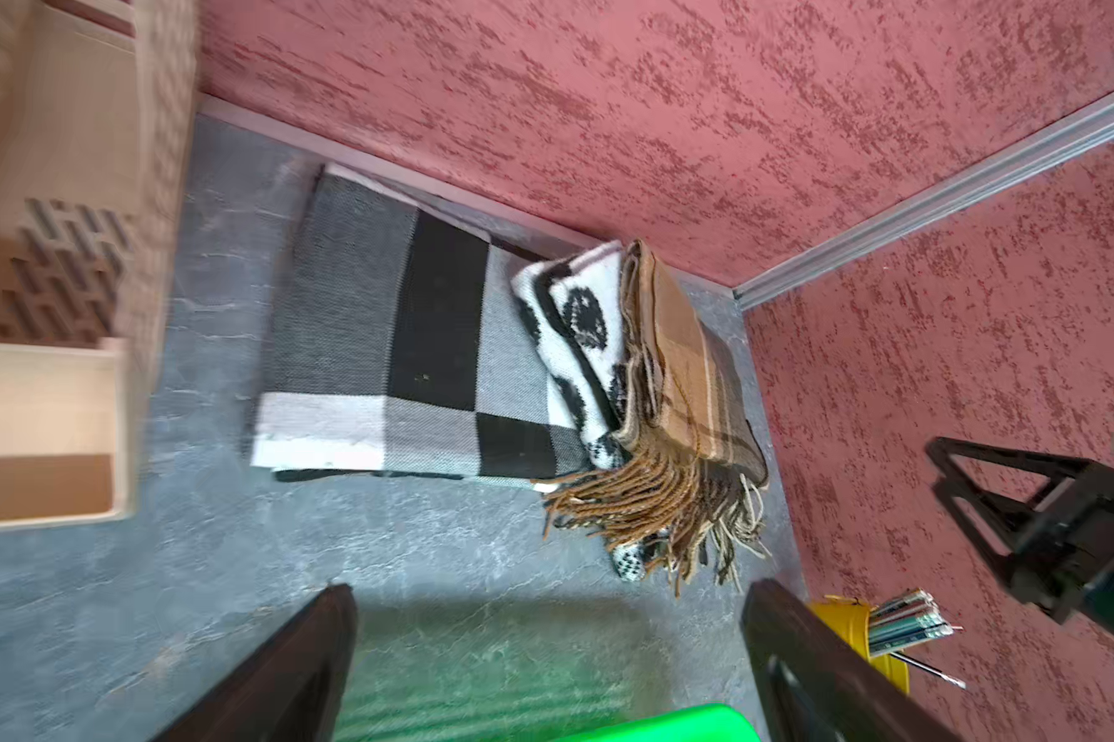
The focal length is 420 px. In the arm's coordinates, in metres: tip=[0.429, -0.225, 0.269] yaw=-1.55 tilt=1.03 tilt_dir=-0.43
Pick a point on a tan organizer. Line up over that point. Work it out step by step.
Tan organizer: pixel (73, 97)
Spot straight below the gripper: (330, 574)
Error right in the picture ≈ -0.208 m
Error up in the picture ≈ 0.268 m
Picture right, in the arm's axes = (cos(yaw), sin(yaw)) = (cos(-1.55), sin(-1.55)) = (0.021, -1.000)
Picture up, in the arm's axes = (-sin(yaw), cos(yaw)) = (1.000, 0.021)
Move = error right * picture right + error up * picture up = -0.208 * (0.021, -1.000) + 0.268 * (1.000, 0.021) = (0.264, 0.214) m
Goal = tip + move = (0.429, -0.225) + (0.264, 0.214) = (0.693, -0.011) m
Length of the move = sqrt(0.264^2 + 0.214^2) = 0.340 m
Lined up before moving (within 0.02 m)? 0.340 >= 0.02, so no
